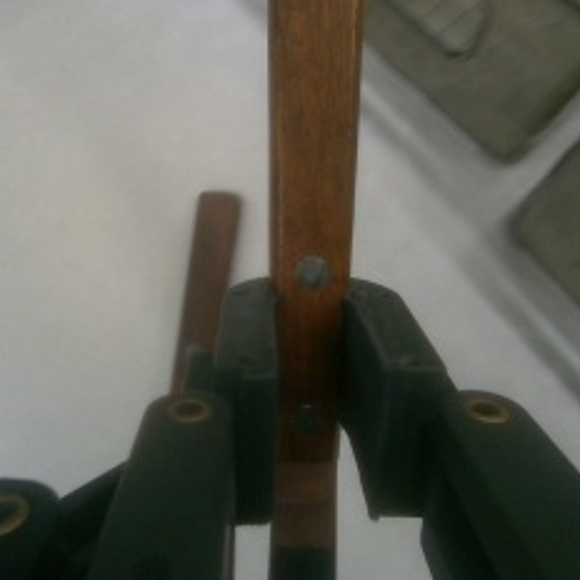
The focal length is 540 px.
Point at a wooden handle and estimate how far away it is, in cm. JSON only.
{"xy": [316, 11], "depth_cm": 7.6}
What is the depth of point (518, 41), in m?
0.159
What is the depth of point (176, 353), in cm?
20.0
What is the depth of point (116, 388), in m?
0.198
